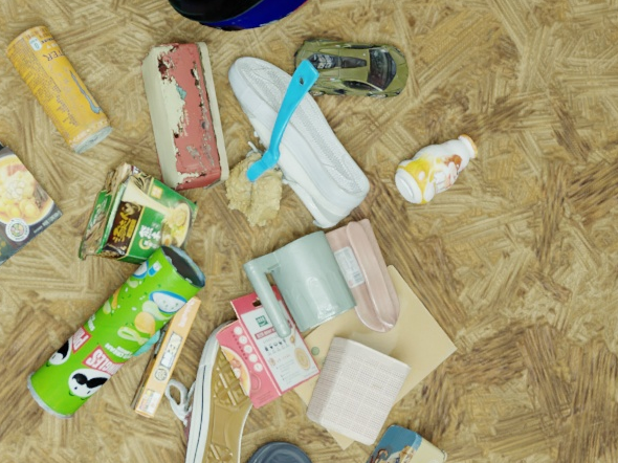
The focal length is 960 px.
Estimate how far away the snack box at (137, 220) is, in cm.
115.0
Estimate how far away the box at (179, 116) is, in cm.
116.1
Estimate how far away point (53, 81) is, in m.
1.119
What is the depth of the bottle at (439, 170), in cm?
125.1
